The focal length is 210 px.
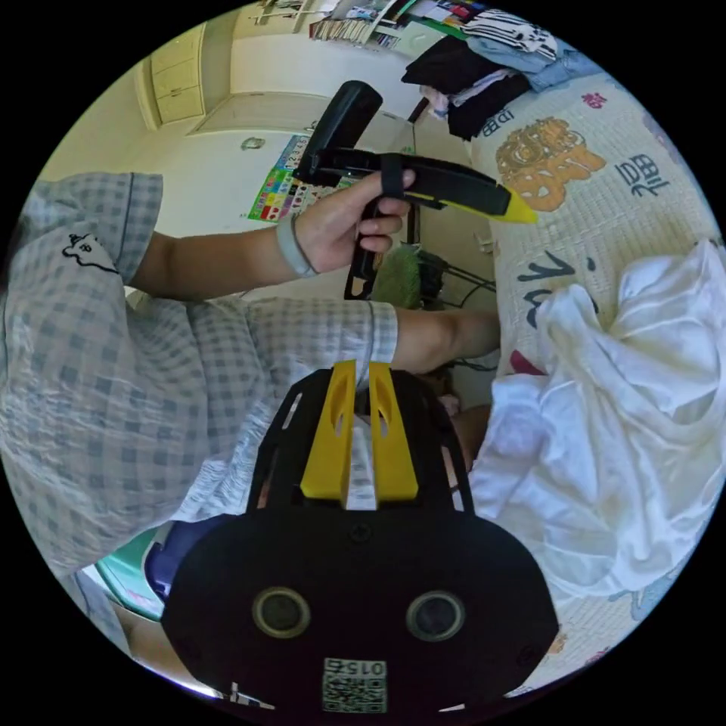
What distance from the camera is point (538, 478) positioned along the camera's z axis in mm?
131

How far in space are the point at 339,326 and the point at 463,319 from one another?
0.769 ft

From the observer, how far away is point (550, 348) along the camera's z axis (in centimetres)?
14.1

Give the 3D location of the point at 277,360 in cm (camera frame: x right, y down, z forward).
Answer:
(-10.1, -1.0, 23.8)

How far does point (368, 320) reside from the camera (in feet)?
0.914

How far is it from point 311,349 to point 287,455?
195mm

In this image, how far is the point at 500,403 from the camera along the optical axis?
0.180 m

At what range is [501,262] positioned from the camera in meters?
0.202

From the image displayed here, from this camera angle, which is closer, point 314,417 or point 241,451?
point 314,417

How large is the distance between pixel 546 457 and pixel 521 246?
0.701 ft

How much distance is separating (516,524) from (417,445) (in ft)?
0.610

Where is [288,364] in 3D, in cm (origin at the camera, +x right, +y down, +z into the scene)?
(-8.9, -0.6, 24.2)

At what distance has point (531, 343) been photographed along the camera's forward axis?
16.7 centimetres

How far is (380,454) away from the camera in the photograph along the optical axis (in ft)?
0.229

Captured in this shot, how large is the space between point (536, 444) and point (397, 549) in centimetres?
17.8

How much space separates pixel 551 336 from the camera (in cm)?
14.0

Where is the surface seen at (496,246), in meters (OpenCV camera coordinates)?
(0.166, -0.153, 0.209)

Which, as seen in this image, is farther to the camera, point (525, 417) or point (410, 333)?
point (410, 333)

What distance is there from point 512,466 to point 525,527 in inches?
2.53

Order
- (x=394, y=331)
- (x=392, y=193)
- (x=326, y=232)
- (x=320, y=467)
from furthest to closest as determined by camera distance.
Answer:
1. (x=394, y=331)
2. (x=326, y=232)
3. (x=392, y=193)
4. (x=320, y=467)

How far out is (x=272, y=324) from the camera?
0.816ft

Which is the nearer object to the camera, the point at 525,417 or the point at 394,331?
the point at 525,417

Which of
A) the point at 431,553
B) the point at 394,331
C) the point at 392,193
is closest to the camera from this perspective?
the point at 431,553
